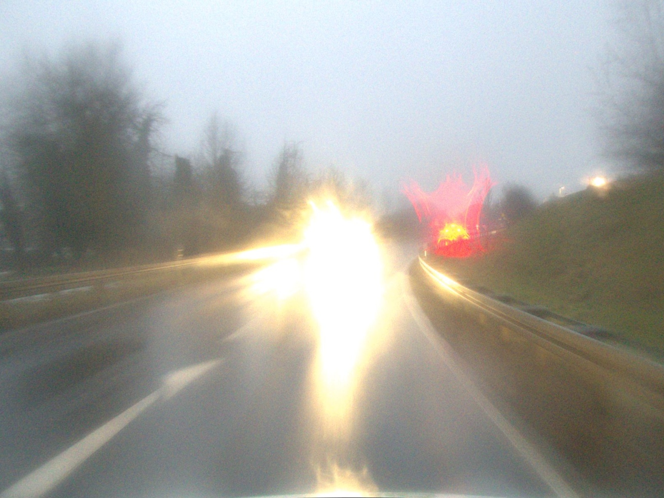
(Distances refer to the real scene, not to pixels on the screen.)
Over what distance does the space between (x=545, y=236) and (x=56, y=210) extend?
28886mm

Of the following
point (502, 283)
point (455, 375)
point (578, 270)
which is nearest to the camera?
point (455, 375)

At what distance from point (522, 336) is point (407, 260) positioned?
43.1ft

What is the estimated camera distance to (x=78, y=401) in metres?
6.43

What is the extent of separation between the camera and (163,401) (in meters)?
6.51

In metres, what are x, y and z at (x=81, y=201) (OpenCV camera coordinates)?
(-15.32, -2.81, 41.45)

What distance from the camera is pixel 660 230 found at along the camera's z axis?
15.8 m

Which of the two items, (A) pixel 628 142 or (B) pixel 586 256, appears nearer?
(B) pixel 586 256

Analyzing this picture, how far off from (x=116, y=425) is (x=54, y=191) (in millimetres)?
38552

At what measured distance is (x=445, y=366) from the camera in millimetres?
8656

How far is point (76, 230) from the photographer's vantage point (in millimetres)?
41459

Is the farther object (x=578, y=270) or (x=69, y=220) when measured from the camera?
(x=69, y=220)

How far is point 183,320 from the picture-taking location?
73.6ft

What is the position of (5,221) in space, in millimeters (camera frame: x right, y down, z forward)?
(-20299, -1613, 42162)

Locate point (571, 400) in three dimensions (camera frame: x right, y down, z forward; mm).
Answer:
(2517, 1518, 6993)

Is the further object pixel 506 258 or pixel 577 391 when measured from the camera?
pixel 506 258

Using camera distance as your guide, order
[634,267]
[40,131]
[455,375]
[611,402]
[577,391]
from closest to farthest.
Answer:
1. [611,402]
2. [577,391]
3. [455,375]
4. [634,267]
5. [40,131]

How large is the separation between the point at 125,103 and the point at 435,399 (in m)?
19.6

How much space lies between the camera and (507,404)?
6.61 metres

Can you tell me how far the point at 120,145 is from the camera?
24.1 meters

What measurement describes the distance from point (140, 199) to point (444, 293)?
165ft

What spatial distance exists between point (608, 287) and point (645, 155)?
15.1m

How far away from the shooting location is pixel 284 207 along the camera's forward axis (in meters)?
53.3
